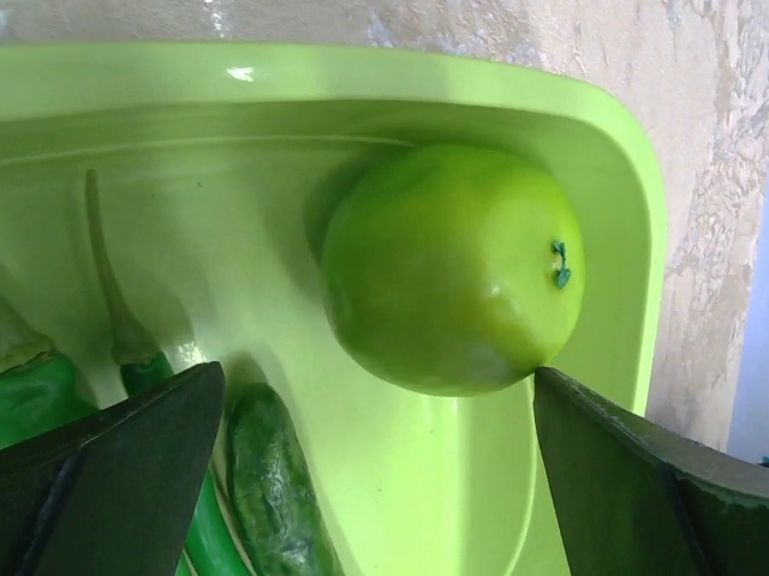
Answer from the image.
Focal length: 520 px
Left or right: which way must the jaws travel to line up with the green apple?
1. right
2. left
1. right

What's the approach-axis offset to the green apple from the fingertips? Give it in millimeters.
14 millimetres.

